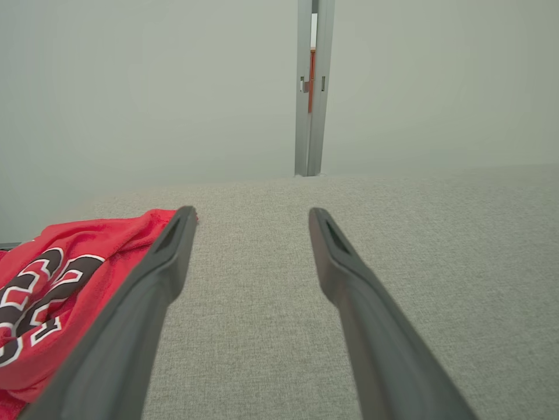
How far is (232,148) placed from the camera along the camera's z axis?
76.8 centimetres

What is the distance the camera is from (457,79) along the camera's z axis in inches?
30.38

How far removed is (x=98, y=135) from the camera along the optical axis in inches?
27.11

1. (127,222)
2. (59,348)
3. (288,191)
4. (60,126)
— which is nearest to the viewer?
(59,348)

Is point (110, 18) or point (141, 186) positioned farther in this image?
point (141, 186)

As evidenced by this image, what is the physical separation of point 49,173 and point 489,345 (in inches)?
37.85

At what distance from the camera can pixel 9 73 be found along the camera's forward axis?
22.76 inches

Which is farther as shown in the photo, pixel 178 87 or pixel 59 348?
pixel 178 87

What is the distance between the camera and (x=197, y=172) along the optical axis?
78.6cm

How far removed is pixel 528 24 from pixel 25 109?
1282 mm

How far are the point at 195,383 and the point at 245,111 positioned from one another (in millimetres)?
648

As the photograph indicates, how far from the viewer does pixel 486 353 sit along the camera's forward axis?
231 mm

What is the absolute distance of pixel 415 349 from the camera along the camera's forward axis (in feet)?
0.211

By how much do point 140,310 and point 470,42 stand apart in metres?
0.942

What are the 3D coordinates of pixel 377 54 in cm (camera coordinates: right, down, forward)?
(23.9, -38.1, 70.9)

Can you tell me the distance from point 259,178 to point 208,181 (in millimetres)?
151

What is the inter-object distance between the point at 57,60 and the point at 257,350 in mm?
776

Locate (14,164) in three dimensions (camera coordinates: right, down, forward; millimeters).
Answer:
(-734, -125, 685)

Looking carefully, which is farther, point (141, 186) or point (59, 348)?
point (141, 186)

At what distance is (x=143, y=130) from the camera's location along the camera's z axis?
703 millimetres

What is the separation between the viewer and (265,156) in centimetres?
79.4

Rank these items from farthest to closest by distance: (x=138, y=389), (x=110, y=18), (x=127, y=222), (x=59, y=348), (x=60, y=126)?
1. (x=60, y=126)
2. (x=110, y=18)
3. (x=127, y=222)
4. (x=59, y=348)
5. (x=138, y=389)

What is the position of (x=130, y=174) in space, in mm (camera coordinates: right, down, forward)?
(-419, -102, 755)
